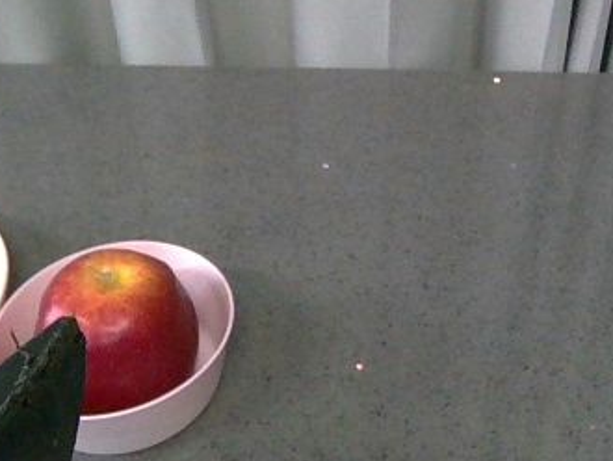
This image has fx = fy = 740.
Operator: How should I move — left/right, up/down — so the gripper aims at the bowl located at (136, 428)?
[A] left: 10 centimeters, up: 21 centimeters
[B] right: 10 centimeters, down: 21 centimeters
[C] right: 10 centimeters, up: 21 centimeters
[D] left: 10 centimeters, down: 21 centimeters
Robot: D
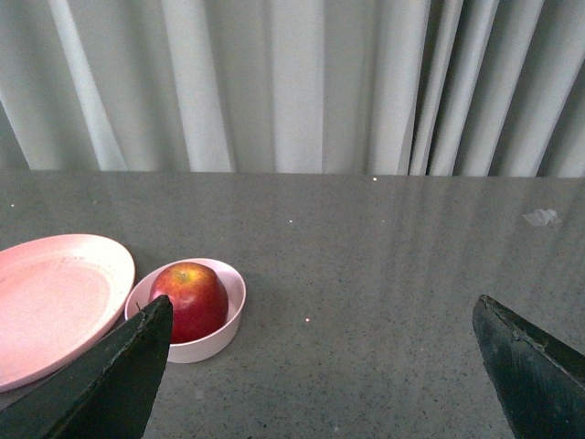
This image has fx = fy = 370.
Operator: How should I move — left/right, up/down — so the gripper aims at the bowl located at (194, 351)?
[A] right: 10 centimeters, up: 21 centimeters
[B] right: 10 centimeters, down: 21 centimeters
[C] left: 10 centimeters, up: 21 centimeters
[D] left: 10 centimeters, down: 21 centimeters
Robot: D
